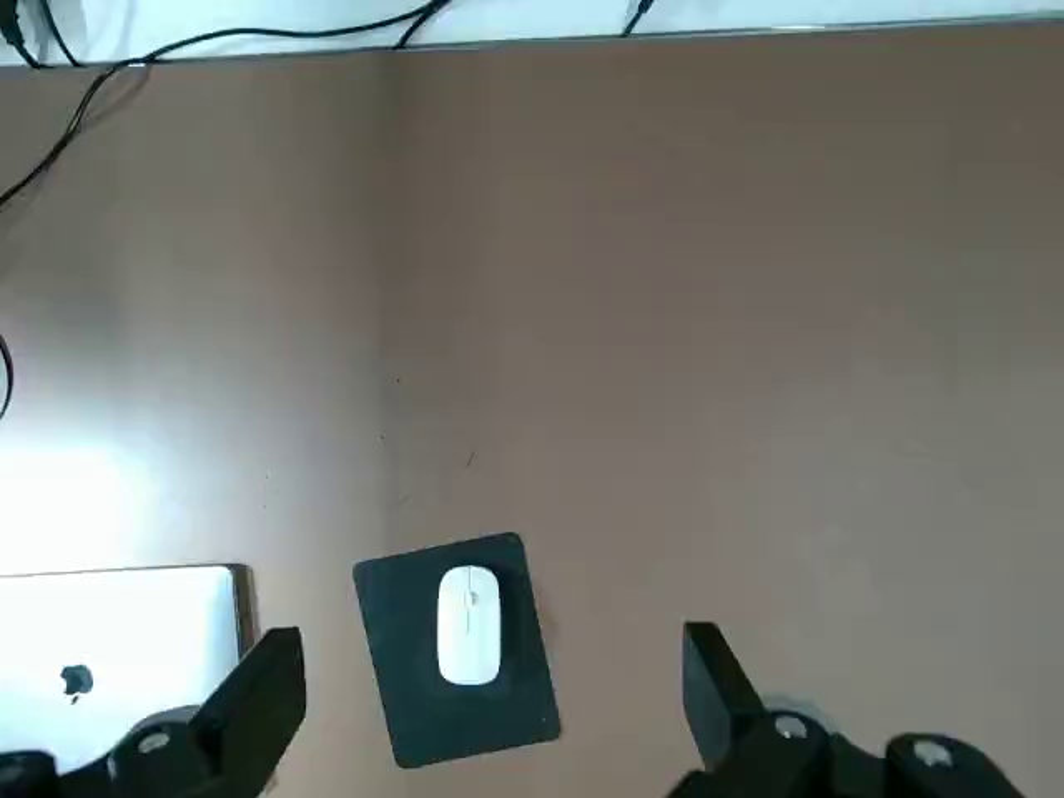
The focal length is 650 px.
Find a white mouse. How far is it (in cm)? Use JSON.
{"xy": [471, 607], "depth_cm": 58.4}
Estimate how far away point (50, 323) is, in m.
0.59
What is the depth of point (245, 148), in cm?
58.7
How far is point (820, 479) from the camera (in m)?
0.60
